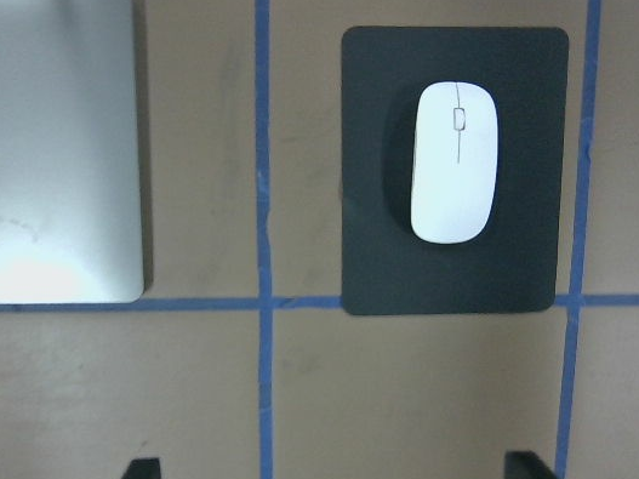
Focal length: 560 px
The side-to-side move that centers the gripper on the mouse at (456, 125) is 10.3 centimeters to the right.
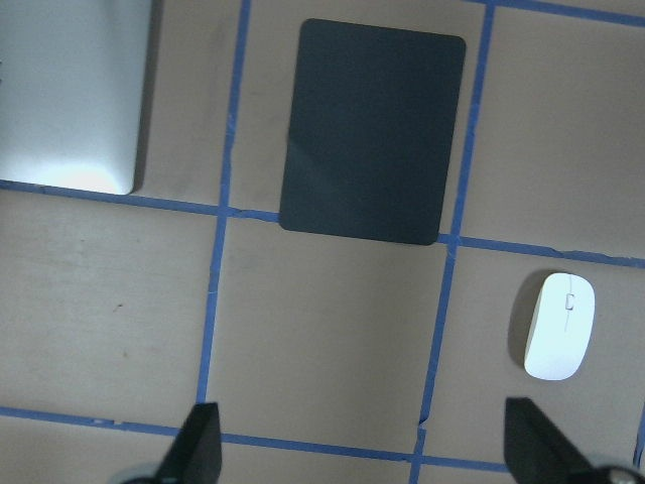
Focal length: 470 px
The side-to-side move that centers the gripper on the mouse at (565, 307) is 23.0 centimeters to the right.
